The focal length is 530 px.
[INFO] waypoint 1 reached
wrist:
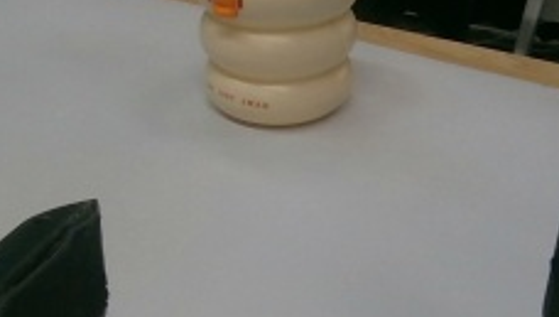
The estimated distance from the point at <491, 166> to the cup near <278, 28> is 14.7 centimetres.
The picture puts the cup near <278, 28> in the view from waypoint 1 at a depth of 31.2 centimetres.
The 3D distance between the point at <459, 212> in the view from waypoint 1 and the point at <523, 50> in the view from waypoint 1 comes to 157.2 centimetres.
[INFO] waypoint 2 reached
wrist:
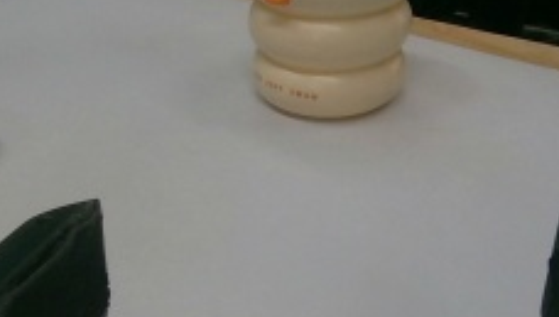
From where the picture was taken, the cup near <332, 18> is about 30.4 centimetres away.
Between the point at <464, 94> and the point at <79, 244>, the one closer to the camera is the point at <79, 244>.
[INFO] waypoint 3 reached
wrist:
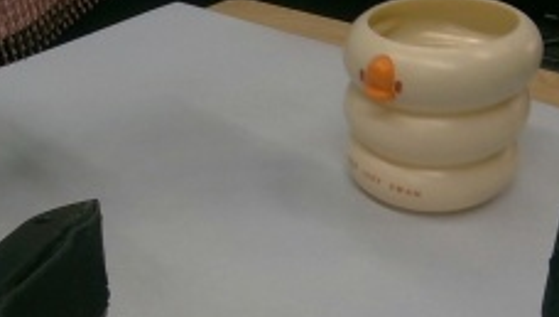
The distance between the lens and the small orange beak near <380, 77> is 26.6 centimetres.
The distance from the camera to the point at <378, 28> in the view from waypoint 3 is 31.3 centimetres.
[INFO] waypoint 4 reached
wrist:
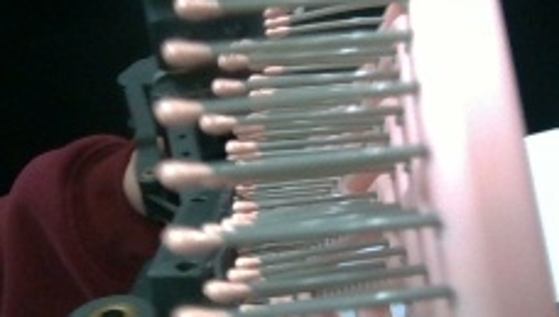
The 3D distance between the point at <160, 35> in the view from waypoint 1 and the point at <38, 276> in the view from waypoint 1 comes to 45.2 centimetres.
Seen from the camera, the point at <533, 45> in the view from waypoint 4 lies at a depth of 114.1 centimetres.
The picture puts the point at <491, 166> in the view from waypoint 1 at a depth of 31.4 centimetres.
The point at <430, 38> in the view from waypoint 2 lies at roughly 50.2 centimetres from the camera.
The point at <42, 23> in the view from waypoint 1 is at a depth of 52.3 centimetres.
